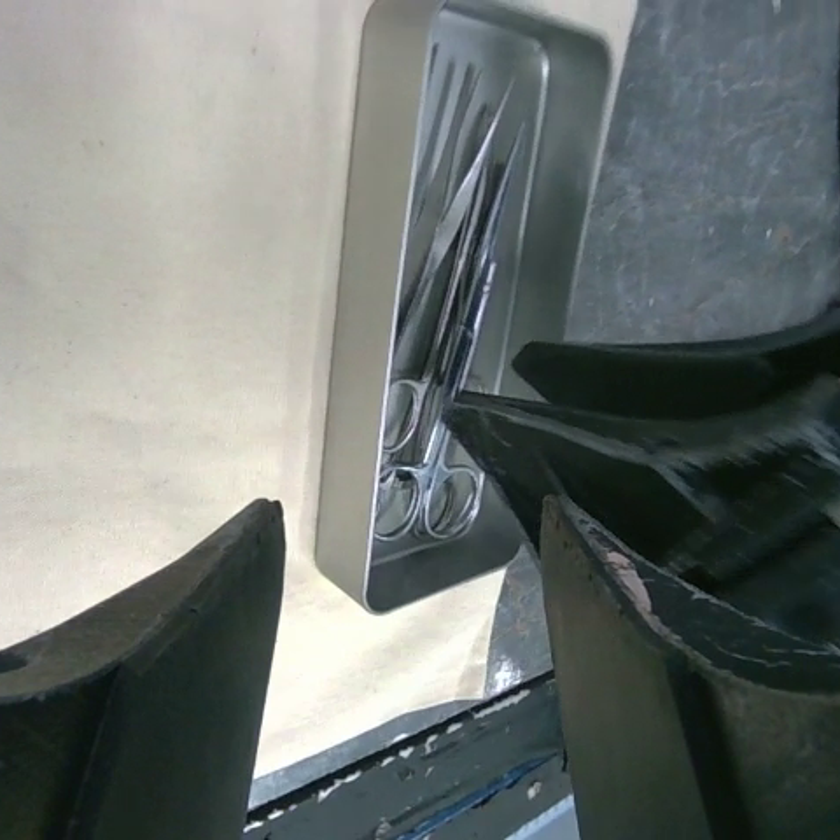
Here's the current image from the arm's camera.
Question: I need to center on the cloth at column 7, row 193. Shift left or right?
Answer: left

Question: Forward distance along the approach axis, fingertips to the cloth at column 7, row 193? A rough figure will do. Spell it out.
Answer: sixty-nine millimetres

